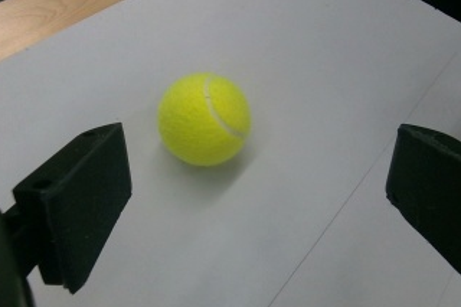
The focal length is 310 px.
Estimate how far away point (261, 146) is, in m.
0.264
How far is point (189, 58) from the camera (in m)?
0.299
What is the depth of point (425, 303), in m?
0.222
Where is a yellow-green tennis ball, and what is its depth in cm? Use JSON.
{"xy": [203, 108], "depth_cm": 19.7}
